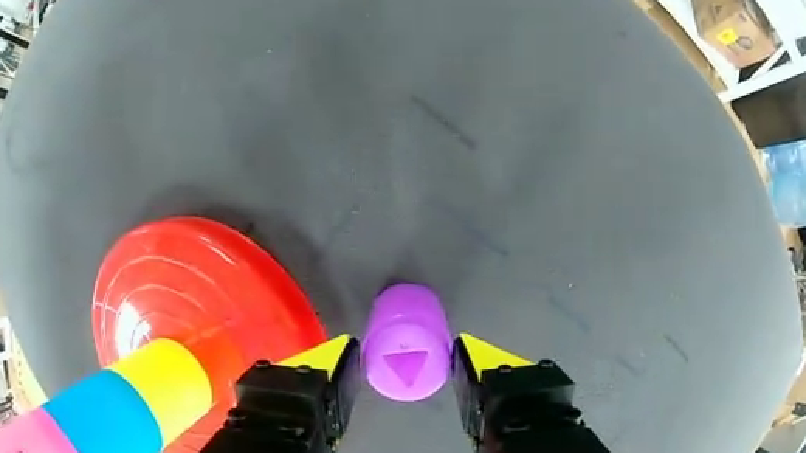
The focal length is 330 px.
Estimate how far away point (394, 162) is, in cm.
15.7
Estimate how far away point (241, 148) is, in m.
0.154
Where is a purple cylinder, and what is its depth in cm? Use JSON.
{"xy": [408, 345], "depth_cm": 9.6}
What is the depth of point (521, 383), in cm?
7.2
